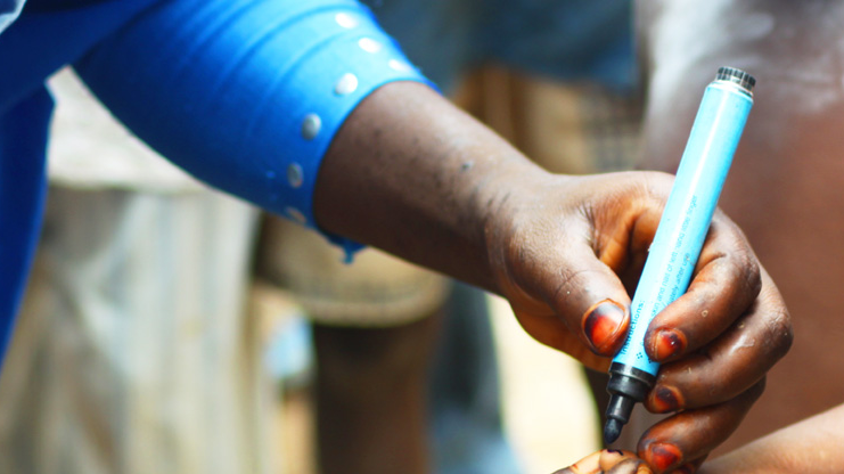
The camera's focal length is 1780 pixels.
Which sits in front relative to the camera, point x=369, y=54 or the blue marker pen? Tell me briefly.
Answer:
Looks like the blue marker pen.
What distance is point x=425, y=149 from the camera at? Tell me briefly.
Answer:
Roughly 0.634 m from the viewpoint.
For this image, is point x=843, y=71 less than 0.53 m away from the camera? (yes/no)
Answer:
no
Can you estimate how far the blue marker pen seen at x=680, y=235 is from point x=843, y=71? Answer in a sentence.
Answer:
They're about 0.162 m apart.
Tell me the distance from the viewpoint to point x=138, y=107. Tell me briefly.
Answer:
0.677 m or so.
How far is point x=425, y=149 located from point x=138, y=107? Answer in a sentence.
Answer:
It's about 0.123 m.
